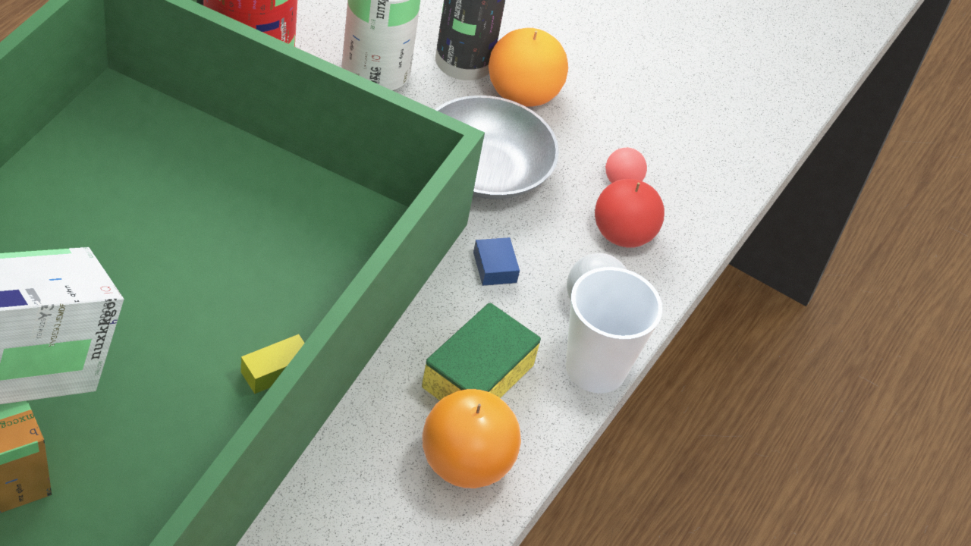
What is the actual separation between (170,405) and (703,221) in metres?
0.538

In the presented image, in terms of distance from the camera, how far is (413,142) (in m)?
1.362

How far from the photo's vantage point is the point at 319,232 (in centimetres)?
138.7

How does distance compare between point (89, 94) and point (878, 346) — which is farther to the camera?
point (878, 346)

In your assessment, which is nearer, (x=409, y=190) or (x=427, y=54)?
(x=409, y=190)

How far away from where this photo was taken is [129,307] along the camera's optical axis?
1303 millimetres

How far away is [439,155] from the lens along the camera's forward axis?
4.455 ft

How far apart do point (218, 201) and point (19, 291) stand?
1.085 ft

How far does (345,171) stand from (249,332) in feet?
0.671

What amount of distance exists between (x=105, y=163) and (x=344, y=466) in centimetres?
38.7

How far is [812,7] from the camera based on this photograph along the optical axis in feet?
5.601

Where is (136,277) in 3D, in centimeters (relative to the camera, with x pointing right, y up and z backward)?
(-30.1, -0.4, -132.5)

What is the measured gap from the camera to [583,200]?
1.464 m

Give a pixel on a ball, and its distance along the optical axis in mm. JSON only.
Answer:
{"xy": [626, 164], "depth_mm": 1452}

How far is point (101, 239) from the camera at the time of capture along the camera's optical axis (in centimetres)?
134.7

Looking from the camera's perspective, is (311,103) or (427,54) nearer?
(311,103)

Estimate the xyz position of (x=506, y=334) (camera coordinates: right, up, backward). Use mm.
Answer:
(18, -52, -1294)

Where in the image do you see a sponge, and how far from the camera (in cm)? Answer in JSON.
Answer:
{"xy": [482, 356], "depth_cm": 127.6}

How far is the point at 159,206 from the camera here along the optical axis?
1.381 metres
